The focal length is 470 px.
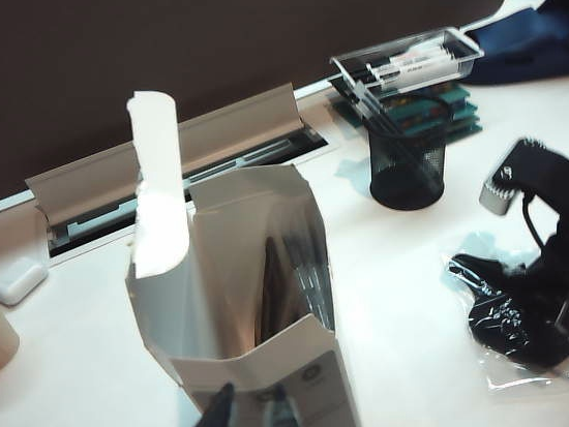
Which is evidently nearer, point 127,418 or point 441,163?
point 127,418

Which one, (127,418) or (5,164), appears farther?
(5,164)

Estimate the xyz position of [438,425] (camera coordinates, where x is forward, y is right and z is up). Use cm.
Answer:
(34.2, 11.2, -15.5)

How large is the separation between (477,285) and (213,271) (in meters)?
0.243

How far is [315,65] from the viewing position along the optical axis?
702 mm

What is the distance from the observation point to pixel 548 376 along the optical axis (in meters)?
0.353

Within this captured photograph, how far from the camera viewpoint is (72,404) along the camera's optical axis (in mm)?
411

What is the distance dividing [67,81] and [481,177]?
0.502m

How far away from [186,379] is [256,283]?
0.479 ft

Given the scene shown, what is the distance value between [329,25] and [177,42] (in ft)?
0.719

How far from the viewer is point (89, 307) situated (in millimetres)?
491

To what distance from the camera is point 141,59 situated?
0.596m

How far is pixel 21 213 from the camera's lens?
636 mm

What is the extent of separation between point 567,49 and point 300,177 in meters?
0.535

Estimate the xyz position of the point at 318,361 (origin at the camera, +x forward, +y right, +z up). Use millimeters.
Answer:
(222, 16, -70)

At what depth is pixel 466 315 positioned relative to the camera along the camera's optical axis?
15.92 inches

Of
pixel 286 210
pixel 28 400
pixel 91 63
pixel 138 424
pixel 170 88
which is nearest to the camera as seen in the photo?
pixel 286 210

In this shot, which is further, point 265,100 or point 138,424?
point 265,100

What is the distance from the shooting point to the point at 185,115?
0.662 m

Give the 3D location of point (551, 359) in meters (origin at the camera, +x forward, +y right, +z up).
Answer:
(0.361, 0.208, -0.113)

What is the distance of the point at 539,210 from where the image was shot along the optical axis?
0.479m

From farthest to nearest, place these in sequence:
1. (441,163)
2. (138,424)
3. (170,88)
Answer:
(170,88)
(441,163)
(138,424)

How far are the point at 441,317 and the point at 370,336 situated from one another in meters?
0.064
